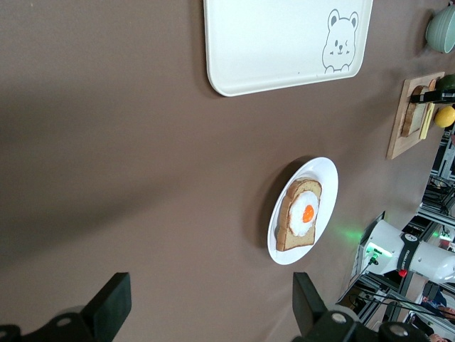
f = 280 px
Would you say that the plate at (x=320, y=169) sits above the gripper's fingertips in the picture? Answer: yep
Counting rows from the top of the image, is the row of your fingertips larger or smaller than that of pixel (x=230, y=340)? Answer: smaller
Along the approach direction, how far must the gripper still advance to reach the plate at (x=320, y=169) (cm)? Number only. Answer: 37.3
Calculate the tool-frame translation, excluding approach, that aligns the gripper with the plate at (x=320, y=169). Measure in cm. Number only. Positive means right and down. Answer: (18.5, -3.9)
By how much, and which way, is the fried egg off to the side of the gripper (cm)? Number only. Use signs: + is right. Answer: 14.8
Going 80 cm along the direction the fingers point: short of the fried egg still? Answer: nope
